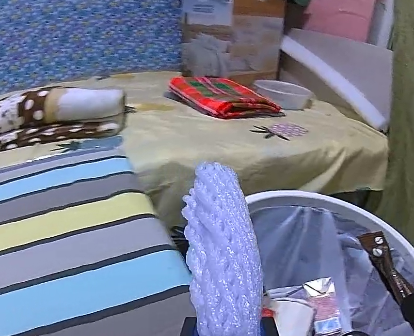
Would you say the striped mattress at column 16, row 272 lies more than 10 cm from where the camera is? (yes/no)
yes
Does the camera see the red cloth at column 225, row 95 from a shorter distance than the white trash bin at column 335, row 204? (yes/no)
no
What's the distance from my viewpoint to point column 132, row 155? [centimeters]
60.9 cm
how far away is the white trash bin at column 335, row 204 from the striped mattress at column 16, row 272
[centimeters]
35.9 cm
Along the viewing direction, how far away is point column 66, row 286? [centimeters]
20.8 cm
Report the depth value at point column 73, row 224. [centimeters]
28.1 cm
